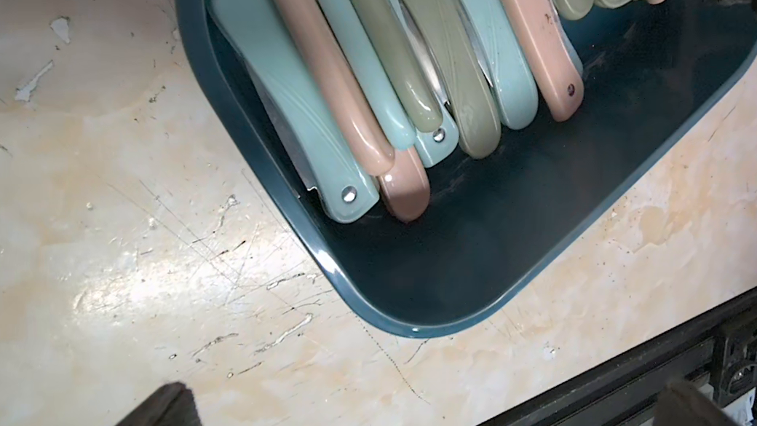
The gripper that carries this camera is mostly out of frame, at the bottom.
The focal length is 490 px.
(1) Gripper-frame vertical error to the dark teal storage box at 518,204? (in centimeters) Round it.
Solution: 3 centimeters down.
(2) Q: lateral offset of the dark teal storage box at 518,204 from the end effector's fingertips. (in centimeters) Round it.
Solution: 4 centimeters to the right.
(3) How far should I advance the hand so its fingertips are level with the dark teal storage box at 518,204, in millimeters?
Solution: 113 millimeters.
